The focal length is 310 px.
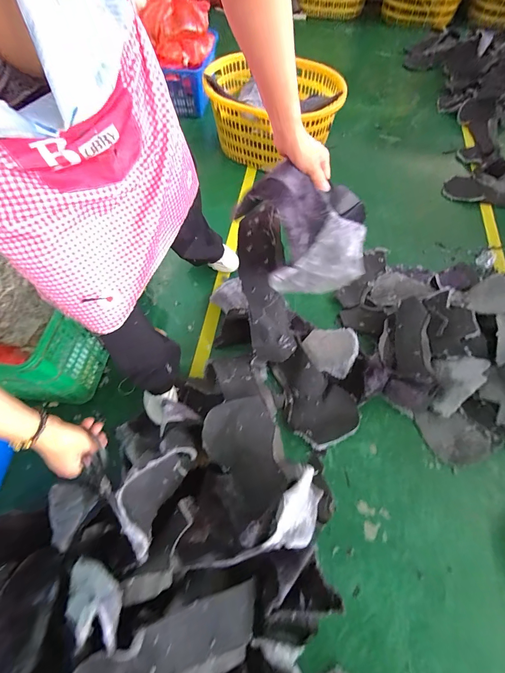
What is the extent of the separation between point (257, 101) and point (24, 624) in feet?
6.291

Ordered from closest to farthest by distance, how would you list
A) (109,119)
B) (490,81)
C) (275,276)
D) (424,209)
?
(109,119) → (275,276) → (424,209) → (490,81)

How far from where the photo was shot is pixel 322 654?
678 millimetres

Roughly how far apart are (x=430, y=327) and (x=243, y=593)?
2.890 feet

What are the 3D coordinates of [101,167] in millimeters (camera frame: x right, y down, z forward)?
(-214, -239, 432)

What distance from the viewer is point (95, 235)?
1.630ft

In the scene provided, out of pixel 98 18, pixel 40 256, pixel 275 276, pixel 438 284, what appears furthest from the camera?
pixel 438 284

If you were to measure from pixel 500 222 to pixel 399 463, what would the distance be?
1.134m

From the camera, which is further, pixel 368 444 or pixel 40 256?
pixel 368 444

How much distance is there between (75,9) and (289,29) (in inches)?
13.50

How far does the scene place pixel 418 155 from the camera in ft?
4.943

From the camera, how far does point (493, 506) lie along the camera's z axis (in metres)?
0.786

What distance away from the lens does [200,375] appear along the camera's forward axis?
37.79 inches

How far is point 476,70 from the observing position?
1584 mm

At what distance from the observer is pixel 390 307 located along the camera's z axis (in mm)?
1025

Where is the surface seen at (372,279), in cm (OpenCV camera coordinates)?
(45.4, -21.4, 115.4)

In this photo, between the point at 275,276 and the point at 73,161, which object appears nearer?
the point at 73,161

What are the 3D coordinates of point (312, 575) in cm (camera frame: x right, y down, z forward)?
(13.4, 53.6, 68.3)

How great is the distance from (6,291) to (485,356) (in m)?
1.386

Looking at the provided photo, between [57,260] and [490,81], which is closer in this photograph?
[57,260]

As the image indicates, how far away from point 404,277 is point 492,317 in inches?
12.23

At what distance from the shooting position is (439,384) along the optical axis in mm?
903

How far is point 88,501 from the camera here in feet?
2.291
